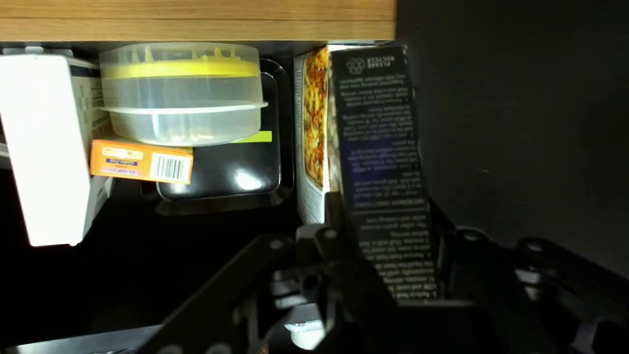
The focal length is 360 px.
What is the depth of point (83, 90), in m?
0.399
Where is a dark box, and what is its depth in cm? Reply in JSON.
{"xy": [379, 142], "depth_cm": 14.3}
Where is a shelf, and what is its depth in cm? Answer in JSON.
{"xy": [196, 22], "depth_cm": 34.3}
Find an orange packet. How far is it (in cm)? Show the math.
Pixel: (142, 162)
Edges: (139, 180), (143, 144)
Size in pixels = √((143 - 139)² + (180 - 144)²) = 36 px
True size ≈ 4.0 cm
Depth = focal length × true size / size in pixels = 360 × 4.0 / 36 = 40.0 cm
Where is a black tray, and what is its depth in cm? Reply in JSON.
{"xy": [246, 166], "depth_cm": 64.4}
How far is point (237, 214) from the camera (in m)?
0.627
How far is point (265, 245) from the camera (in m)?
0.117
